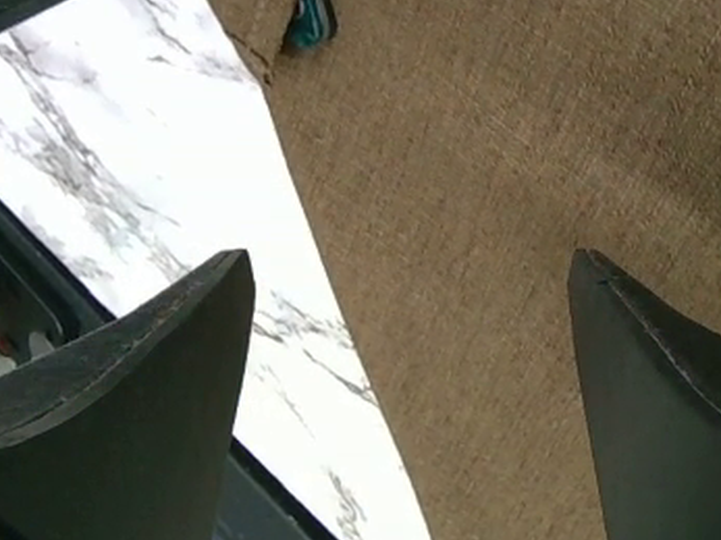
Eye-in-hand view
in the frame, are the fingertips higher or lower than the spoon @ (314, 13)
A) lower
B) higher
A)
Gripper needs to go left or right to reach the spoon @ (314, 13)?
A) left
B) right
A)
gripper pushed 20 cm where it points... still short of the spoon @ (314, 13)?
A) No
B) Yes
A)
